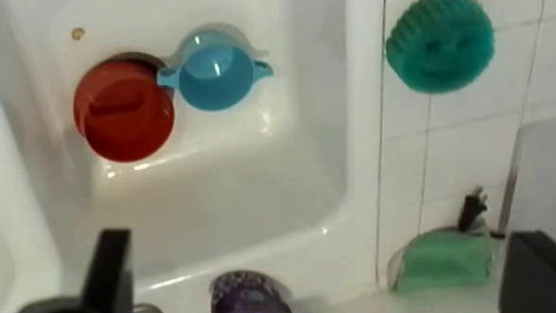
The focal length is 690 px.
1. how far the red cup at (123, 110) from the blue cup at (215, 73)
136 millimetres
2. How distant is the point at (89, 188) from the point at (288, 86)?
308 millimetres
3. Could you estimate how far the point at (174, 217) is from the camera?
911 millimetres
